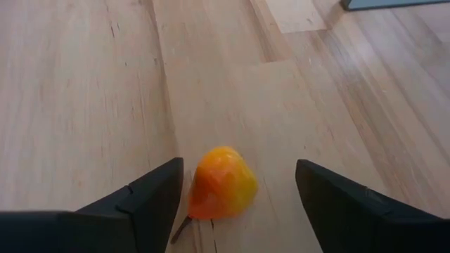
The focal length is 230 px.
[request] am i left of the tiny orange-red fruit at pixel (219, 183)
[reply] Nope
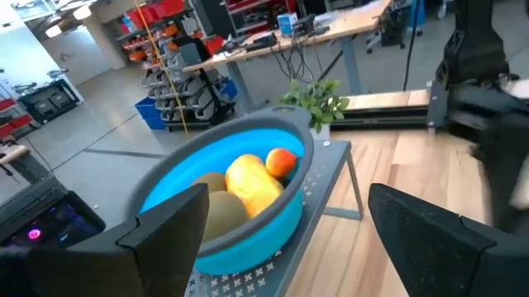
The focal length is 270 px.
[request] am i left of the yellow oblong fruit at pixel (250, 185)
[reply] Nope
